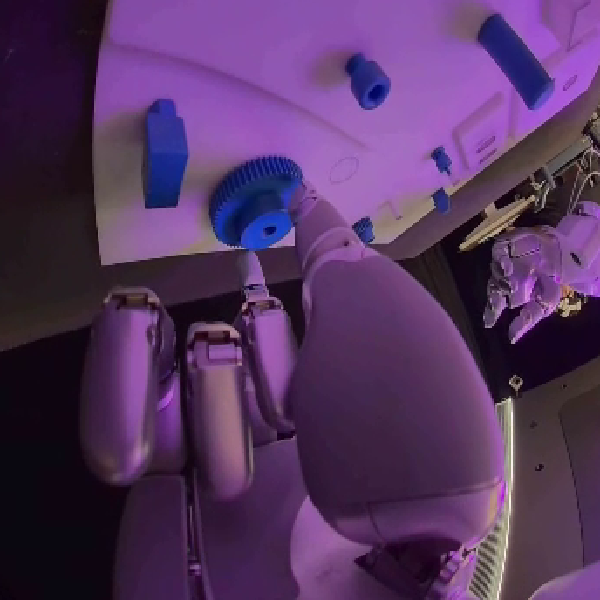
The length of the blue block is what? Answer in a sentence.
I'd put the blue block at 31 mm.
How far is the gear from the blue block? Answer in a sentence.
My estimate is 63 mm.
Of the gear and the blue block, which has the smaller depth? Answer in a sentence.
The blue block is closer to the camera.
